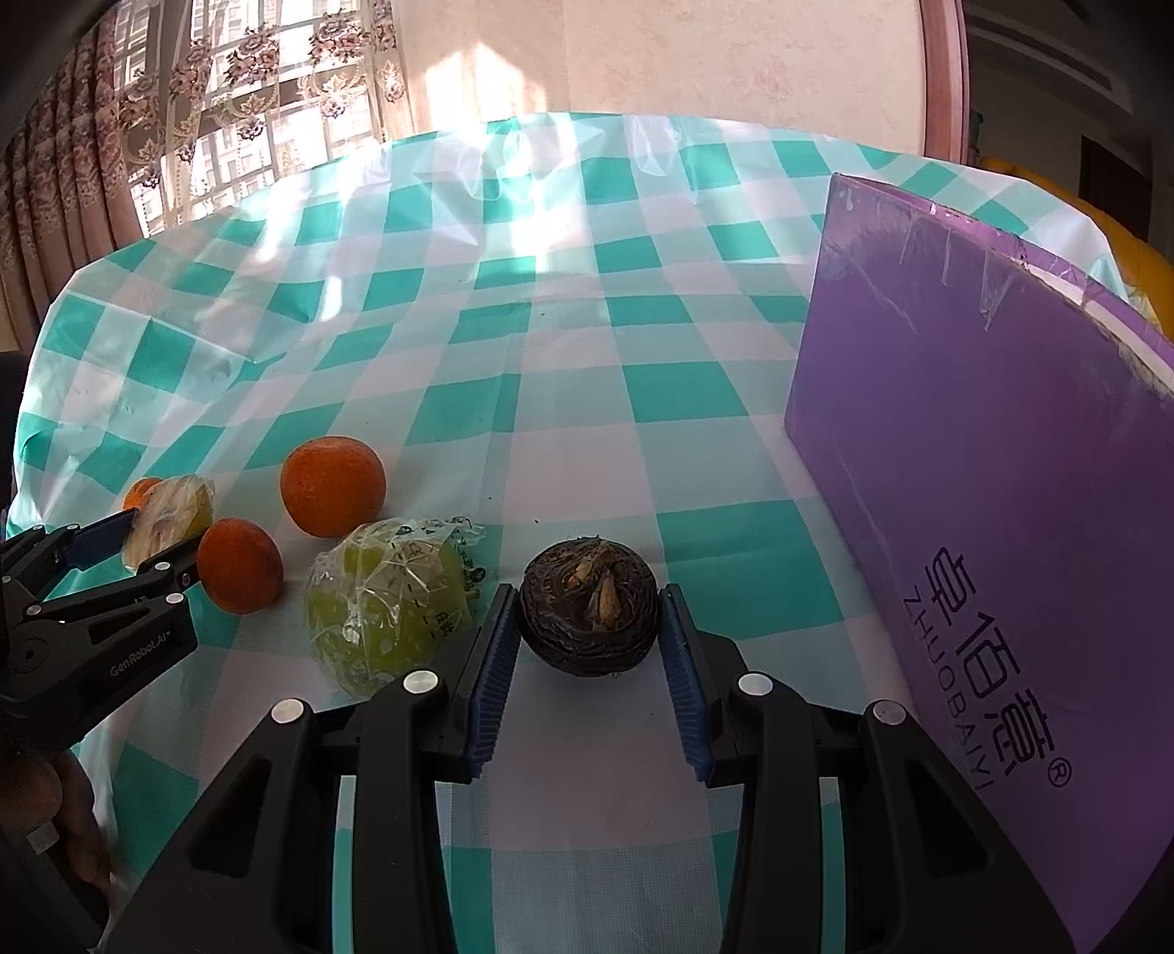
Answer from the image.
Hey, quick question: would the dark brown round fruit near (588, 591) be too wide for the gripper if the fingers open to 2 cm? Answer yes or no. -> Yes
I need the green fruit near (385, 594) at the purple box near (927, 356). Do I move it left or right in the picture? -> right
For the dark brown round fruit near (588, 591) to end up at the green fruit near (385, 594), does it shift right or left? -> left
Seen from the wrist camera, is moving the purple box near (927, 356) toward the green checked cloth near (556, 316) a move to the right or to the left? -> left
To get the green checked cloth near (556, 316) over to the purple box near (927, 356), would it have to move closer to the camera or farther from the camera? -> closer
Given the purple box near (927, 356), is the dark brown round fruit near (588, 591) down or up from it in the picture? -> down
